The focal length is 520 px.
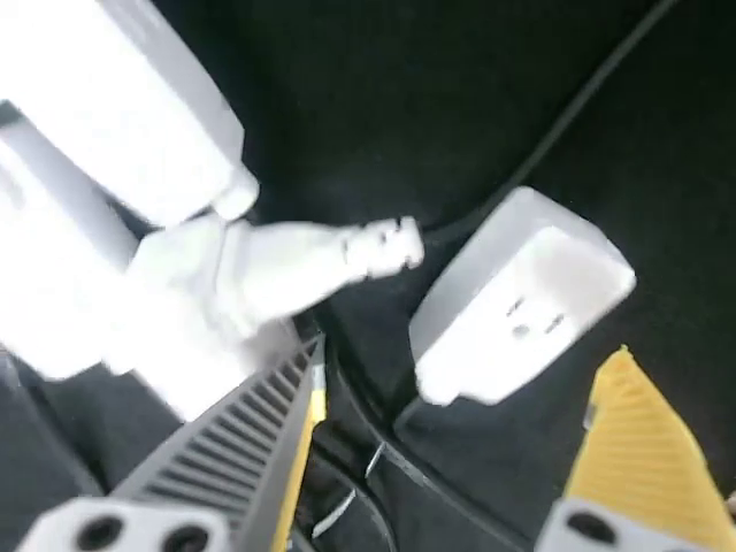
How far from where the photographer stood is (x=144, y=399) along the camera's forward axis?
5.81 inches

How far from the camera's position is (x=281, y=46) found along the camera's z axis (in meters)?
0.11

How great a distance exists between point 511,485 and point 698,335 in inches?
3.04

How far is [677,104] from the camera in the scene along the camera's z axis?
122 millimetres

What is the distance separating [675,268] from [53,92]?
0.494 ft

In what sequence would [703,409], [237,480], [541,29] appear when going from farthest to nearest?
[703,409] → [541,29] → [237,480]

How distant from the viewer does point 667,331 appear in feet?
0.51

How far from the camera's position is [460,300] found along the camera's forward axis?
0.362 ft

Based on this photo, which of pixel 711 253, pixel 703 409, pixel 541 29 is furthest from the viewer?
pixel 703 409

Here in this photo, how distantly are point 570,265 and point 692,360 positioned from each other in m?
0.09

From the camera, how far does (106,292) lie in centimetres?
10.4

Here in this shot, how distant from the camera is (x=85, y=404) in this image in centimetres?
14.7

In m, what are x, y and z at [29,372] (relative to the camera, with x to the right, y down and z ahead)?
(-0.087, 0.027, 0.140)

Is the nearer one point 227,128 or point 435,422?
point 227,128

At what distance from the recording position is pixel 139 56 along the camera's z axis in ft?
0.27

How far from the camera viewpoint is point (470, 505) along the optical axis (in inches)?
7.13

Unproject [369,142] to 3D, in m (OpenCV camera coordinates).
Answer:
(0.003, -0.029, 0.119)

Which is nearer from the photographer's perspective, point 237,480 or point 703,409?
point 237,480

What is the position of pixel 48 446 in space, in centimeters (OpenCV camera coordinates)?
(-8.9, 5.2, 15.3)

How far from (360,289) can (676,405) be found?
0.11 meters

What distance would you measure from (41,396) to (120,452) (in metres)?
0.03

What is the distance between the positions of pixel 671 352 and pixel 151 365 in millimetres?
146

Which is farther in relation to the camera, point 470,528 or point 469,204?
point 470,528
